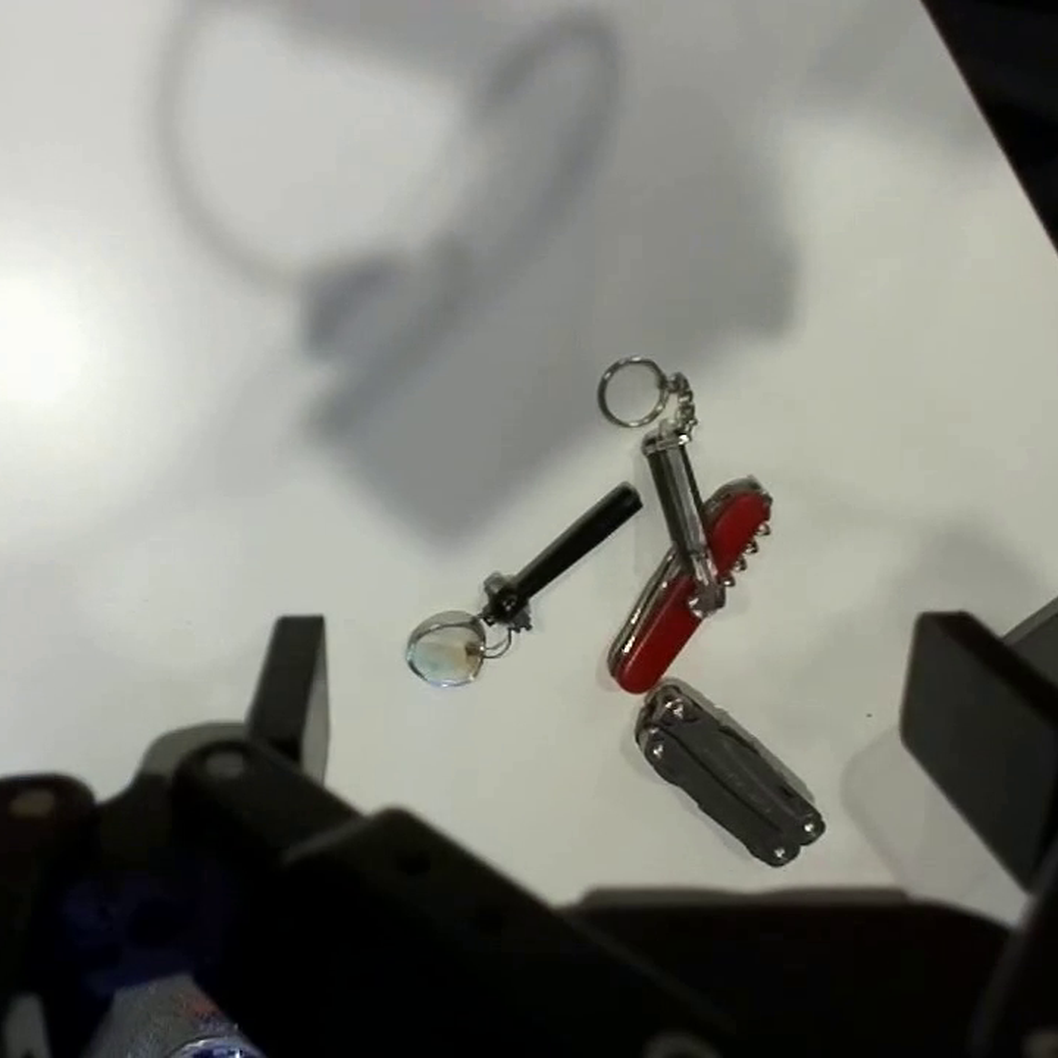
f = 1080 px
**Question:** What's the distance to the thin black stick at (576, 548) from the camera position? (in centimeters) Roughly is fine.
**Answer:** 41 centimeters

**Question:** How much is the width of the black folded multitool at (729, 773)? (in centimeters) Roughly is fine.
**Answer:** 4 centimeters

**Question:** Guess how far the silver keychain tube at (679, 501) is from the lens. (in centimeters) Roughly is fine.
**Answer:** 40 centimeters

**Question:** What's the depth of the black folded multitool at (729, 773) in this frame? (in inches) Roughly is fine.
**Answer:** 17 inches

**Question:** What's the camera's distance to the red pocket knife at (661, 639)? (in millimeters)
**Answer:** 419 millimeters

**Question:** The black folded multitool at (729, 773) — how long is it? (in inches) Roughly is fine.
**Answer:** 4 inches

